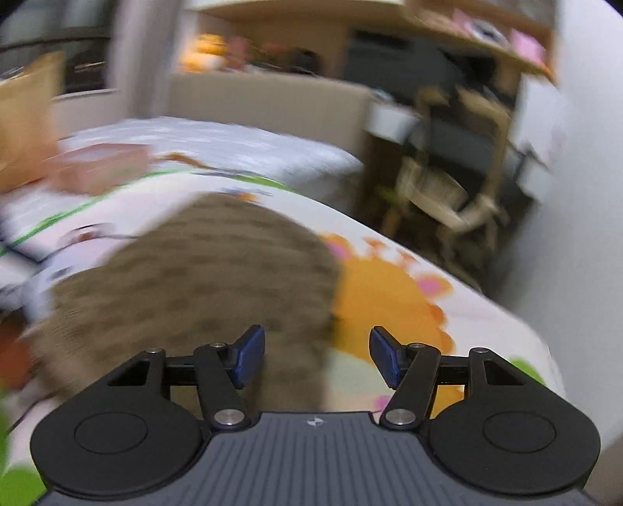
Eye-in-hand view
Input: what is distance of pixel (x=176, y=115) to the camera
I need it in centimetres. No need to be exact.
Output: About 174 centimetres.
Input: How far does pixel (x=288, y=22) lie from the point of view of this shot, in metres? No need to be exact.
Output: About 1.56 metres.
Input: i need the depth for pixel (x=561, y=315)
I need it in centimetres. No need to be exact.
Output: About 71 centimetres.
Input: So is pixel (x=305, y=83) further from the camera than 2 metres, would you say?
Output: Nope.
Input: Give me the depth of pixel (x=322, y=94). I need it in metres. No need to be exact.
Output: About 1.28 metres.
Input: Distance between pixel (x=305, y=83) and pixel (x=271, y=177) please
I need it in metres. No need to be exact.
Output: About 0.95 metres.
